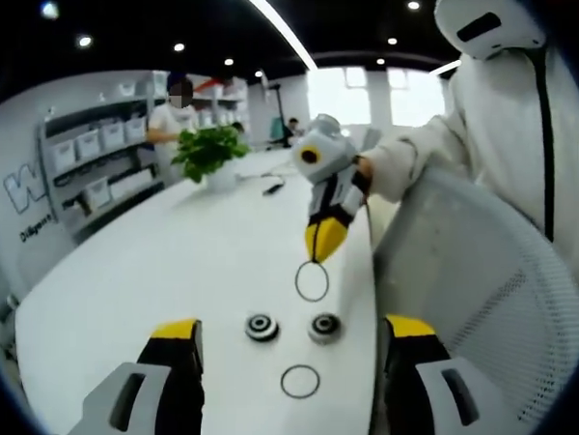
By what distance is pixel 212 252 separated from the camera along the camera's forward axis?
442 millimetres

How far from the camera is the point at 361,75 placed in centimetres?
407.2

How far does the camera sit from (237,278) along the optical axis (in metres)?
0.353

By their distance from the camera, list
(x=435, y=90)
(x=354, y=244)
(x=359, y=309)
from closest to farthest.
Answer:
(x=359, y=309)
(x=354, y=244)
(x=435, y=90)

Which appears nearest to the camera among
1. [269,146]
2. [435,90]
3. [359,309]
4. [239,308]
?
[359,309]

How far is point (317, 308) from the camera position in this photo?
27.3 cm

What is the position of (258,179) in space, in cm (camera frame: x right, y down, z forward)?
(-15.3, -18.7, 98.9)

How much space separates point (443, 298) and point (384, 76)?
18.651ft

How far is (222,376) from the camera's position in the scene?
0.183 meters

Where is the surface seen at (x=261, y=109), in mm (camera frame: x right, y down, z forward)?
(-709, -2803, 4795)

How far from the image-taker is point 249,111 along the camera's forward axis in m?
4.888

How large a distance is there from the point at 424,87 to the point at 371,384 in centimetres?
602.1

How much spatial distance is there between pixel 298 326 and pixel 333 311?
0.177ft

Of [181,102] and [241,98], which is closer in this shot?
[181,102]

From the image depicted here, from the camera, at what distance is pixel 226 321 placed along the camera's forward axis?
26.5cm

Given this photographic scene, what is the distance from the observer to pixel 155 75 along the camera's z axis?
70.03 inches

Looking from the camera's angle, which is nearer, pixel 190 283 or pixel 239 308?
pixel 239 308

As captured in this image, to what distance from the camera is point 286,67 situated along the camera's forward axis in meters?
4.418

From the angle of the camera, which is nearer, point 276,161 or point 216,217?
point 216,217

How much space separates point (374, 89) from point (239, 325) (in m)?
5.598

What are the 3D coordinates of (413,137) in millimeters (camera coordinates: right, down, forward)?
(212, -139, 288)

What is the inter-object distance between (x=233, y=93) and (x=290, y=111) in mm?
1744

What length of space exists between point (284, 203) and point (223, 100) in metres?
3.662
